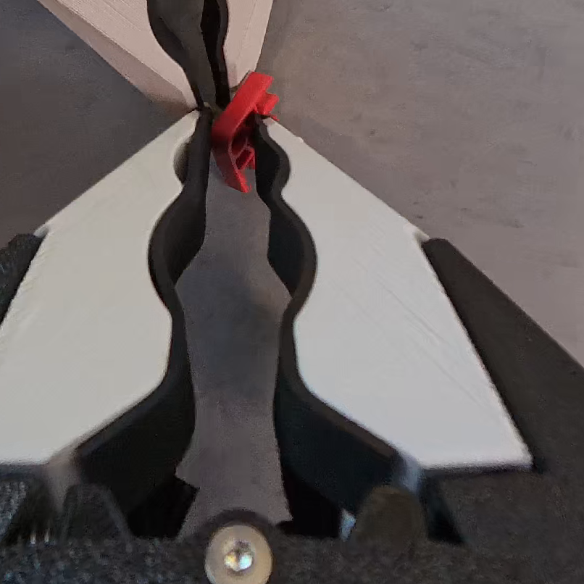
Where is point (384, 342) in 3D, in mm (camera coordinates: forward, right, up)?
(82, 12, -5)

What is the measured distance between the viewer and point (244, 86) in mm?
140

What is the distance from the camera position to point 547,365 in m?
0.081

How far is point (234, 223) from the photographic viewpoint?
6.48 inches

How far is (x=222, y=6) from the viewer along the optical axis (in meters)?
0.123

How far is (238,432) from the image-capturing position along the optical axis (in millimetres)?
168

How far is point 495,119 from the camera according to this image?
0.157 metres

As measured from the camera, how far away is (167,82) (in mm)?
133

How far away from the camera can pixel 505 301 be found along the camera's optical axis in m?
0.090

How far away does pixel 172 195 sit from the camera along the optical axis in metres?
0.103
